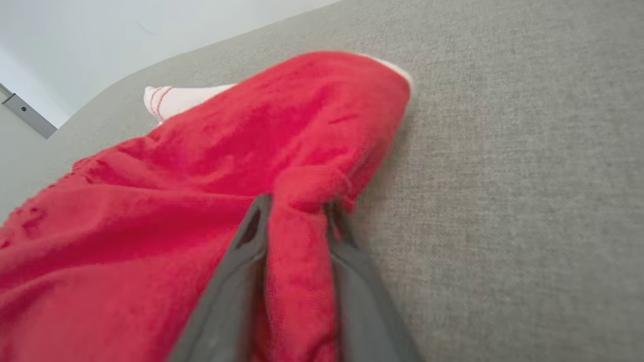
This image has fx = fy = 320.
Question: Please report the distance between the lens and pixel x=11, y=305.
1: 8.7 cm 2: 24.3 cm 3: 14.5 cm
Answer: 1: 8.7 cm

Question: In three-dimensional space, how far apart are pixel x=616, y=223 and pixel x=316, y=165?
1: 8.1 cm 2: 1.2 cm 3: 4.3 cm 4: 2.3 cm
Answer: 1: 8.1 cm

Question: When you look at this picture and think about how far things are from the camera, which would you say is nearer, pixel x=131, y=333 or pixel x=620, y=38?
1: pixel x=620, y=38 2: pixel x=131, y=333
Answer: 2: pixel x=131, y=333

Question: Quick one: depth of pixel x=185, y=163?
1: 1.3 cm 2: 12.4 cm 3: 2.8 cm 4: 5.9 cm
Answer: 2: 12.4 cm

Question: Which of the two, pixel x=214, y=152 or pixel x=616, y=223, is further from the camera?
1: pixel x=616, y=223 2: pixel x=214, y=152
Answer: 2: pixel x=214, y=152

Question: Where along the depth axis is pixel x=316, y=165, counting from the camera?
1: 5.3 cm 2: 1.7 cm 3: 9.4 cm 4: 3.0 cm
Answer: 3: 9.4 cm

Question: Can you measure pixel x=214, y=152 to pixel x=620, y=38?
1: 7.0 cm 2: 4.6 cm 3: 16.3 cm 4: 10.7 cm
Answer: 3: 16.3 cm

Question: What is the distance between pixel x=185, y=163 and pixel x=11, y=305, measured point to point?
1: 3.2 cm 2: 7.0 cm
Answer: 2: 7.0 cm

